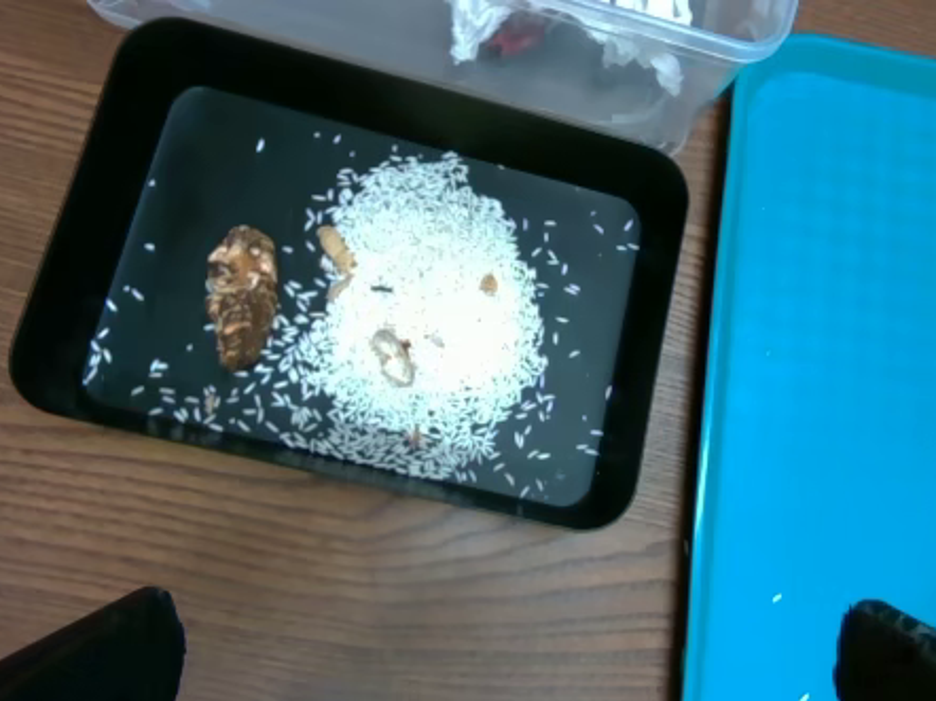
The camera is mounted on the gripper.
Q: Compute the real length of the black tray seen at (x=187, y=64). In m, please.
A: Around 0.272 metres
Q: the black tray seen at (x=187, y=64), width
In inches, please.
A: Around 7.5 inches
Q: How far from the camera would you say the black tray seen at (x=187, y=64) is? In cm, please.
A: Around 32.8 centimetres
